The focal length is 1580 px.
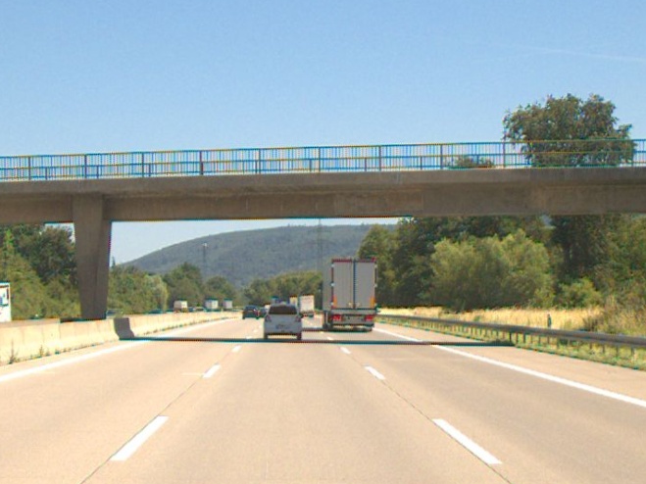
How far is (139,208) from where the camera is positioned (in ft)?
220

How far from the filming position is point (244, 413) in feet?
72.0

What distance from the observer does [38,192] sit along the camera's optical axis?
6589 cm

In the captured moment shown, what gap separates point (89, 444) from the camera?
56.0ft

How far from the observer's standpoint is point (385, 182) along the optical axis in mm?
62976

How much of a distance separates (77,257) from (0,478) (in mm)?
53317

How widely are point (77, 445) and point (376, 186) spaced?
157ft

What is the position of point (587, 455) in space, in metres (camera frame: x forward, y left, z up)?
(16.22, -2.72, -2.09)

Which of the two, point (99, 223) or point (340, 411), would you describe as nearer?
point (340, 411)

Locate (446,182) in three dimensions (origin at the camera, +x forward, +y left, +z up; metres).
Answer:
(63.29, -4.92, 2.24)

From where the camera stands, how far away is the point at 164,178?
64717mm

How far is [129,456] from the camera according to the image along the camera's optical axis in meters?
15.8

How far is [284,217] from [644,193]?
48.3 ft

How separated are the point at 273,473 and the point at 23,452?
321 centimetres

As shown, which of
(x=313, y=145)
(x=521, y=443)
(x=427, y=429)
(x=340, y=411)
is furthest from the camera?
(x=313, y=145)

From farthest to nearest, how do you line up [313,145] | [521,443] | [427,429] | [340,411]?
[313,145] → [340,411] → [427,429] → [521,443]

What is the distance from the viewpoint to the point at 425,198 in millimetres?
64602

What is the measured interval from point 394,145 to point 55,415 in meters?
42.6

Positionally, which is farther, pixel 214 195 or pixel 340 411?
pixel 214 195

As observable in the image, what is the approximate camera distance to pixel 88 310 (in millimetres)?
66239

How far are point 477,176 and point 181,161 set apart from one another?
12195mm

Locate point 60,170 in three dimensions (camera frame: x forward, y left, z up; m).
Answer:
(65.73, 10.90, 2.78)

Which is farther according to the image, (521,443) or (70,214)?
(70,214)
